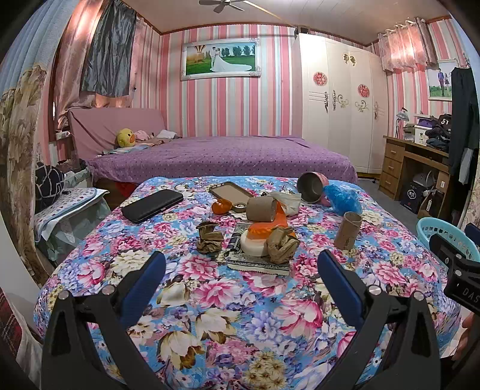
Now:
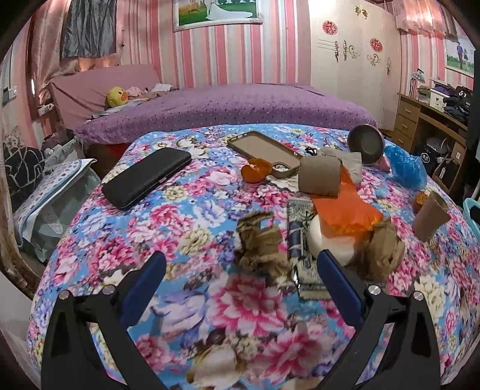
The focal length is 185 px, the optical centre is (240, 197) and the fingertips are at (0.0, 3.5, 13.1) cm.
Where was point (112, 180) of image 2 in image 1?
[128, 205]
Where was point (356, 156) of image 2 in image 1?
[296, 196]
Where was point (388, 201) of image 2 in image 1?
[318, 225]
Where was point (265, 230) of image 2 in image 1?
[212, 232]
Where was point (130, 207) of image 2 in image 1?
[141, 222]
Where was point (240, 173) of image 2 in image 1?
[211, 208]
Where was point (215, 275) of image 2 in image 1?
[184, 254]
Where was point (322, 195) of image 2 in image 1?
[261, 221]
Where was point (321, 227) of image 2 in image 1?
[247, 234]
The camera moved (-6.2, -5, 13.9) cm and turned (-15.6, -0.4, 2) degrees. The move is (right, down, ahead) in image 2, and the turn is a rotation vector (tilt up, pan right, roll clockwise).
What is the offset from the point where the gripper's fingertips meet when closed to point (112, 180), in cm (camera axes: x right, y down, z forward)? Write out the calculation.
In image 1: (128, 205)
Lens distortion: too large to triangulate
Depth by eye ≈ 24.5 cm
Right of the camera ≈ -20.5 cm
Down from the camera ≈ -2.6 cm
From the fingertips = (right, down, depth) − fingertips = (-20.5, -2.6, 24.5) − (0.0, 3.5, 13.1) = (-20.5, -6.1, 11.4) cm
Is that point where the fingertips would close? no
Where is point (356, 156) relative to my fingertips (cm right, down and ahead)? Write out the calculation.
In image 1: (296, 196)
Lens distortion: too large to triangulate
Depth by eye ≈ 25.7 cm
Right of the camera ≈ 19.2 cm
Down from the camera ≈ -6.7 cm
From the fingertips = (right, down, depth) − fingertips = (19.2, -6.7, 25.7) − (0.0, 3.5, 13.1) = (19.2, -10.2, 12.6) cm
Is that point where the fingertips would close? no
